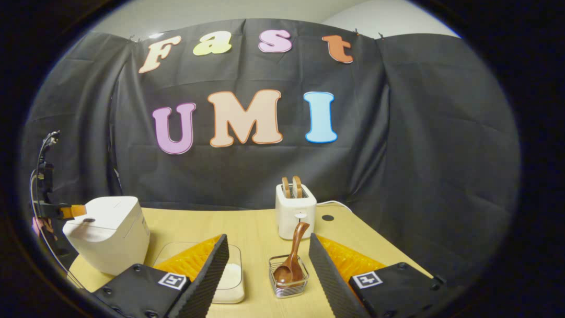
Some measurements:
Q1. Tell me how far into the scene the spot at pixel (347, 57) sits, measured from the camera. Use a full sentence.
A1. In camera coordinates, the spot at pixel (347, 57) has a depth of 85 cm.

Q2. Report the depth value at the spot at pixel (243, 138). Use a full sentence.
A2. The spot at pixel (243, 138) sits 81 cm from the camera.

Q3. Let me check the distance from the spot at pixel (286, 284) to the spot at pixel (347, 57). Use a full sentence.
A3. From the spot at pixel (286, 284) to the spot at pixel (347, 57) it is 127 cm.

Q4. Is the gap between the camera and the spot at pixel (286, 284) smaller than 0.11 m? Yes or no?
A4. no

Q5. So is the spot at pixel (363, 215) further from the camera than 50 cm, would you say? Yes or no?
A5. yes

